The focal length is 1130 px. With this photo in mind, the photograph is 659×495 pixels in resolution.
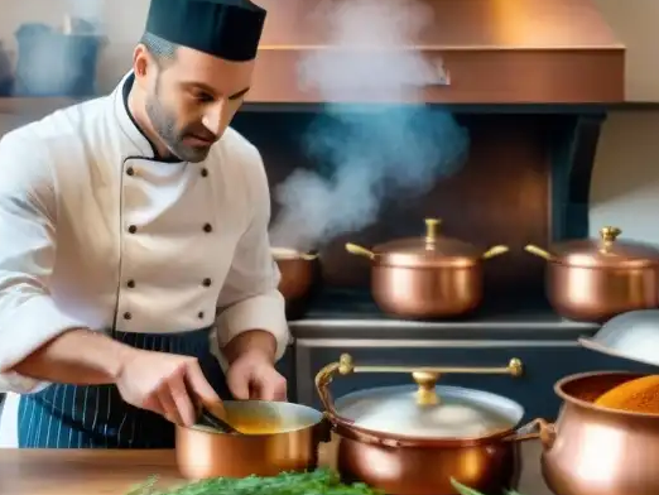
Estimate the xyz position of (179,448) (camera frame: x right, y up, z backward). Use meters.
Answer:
(-0.24, -0.32, -1.82)

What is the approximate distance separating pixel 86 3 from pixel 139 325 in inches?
89.6

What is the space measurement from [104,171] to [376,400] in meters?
0.80

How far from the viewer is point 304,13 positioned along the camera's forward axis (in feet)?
12.1

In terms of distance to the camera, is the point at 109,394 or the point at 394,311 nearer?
the point at 109,394

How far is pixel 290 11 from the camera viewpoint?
3.69 metres

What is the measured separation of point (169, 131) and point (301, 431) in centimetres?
69

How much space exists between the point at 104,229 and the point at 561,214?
2.27 meters

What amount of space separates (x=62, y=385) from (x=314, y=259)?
166 centimetres

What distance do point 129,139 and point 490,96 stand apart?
5.39 ft

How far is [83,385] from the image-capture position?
224 cm

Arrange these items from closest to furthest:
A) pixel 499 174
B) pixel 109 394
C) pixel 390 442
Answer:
pixel 390 442 → pixel 109 394 → pixel 499 174

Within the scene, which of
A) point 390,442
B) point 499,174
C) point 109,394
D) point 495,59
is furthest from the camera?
point 499,174

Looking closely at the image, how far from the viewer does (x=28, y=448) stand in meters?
2.12

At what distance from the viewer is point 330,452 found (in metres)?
2.09

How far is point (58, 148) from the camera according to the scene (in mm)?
2251

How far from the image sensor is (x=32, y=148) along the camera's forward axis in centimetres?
222

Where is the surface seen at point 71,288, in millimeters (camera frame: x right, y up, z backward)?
(-536, -85, -2340)

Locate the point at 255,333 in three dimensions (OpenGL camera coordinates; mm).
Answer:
(-157, -182, -2399)

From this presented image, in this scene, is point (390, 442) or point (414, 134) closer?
point (390, 442)

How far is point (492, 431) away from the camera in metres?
1.77

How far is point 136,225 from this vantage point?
230cm

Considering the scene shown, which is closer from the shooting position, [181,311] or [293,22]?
[181,311]
